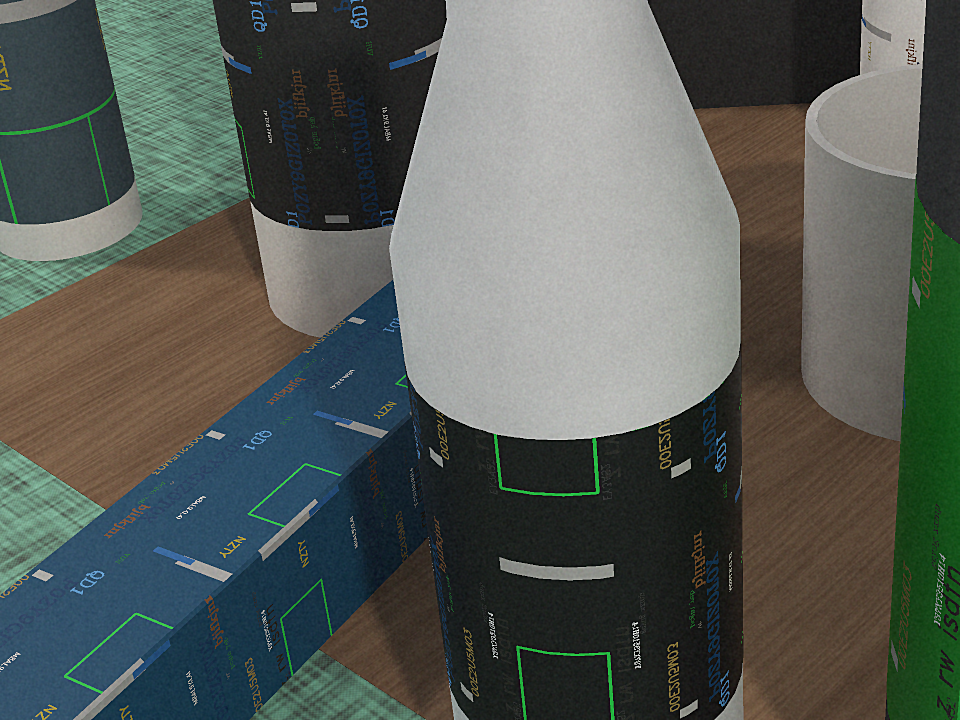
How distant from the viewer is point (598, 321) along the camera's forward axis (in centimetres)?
25.4

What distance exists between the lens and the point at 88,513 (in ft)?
1.497

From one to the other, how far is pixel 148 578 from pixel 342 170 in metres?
0.167

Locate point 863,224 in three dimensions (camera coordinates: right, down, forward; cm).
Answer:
(10.0, -3.5, 42.2)

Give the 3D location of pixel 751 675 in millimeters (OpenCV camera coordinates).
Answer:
(63, 73, 378)

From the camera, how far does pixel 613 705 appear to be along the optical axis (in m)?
0.297

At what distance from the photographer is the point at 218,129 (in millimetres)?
676

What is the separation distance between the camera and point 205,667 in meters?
0.361

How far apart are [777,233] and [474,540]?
11.76 inches

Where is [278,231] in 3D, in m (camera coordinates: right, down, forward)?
(-0.063, -0.040, 0.511)

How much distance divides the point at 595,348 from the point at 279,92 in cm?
24.9

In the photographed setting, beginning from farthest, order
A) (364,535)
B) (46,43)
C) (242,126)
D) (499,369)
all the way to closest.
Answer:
(46,43) → (242,126) → (364,535) → (499,369)

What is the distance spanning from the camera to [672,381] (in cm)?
26.5

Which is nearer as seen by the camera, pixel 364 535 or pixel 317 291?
pixel 364 535

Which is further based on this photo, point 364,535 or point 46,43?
point 46,43

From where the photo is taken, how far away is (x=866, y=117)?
468mm

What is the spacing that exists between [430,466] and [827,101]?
0.215 meters

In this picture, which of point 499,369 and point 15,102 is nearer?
point 499,369

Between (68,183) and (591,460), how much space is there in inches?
14.10

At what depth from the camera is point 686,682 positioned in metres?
0.301

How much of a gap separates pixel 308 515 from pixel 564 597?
0.112 m

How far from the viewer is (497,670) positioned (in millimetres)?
301

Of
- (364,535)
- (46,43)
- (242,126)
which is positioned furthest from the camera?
(46,43)
